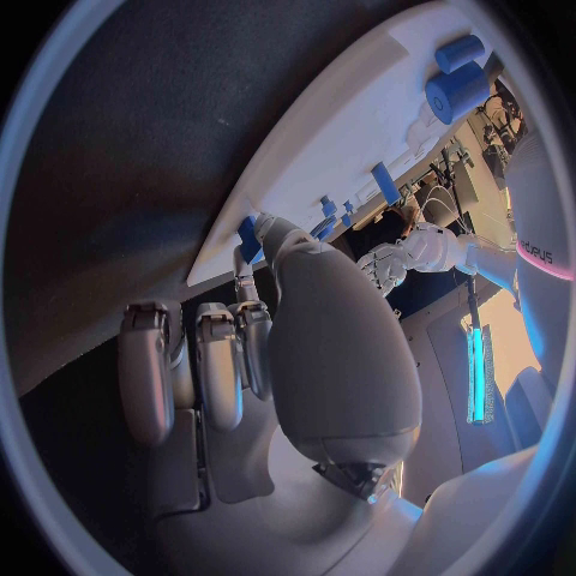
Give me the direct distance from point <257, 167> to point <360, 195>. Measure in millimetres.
235 mm

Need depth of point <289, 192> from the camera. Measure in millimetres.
95 mm

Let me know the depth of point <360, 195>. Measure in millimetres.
242 mm

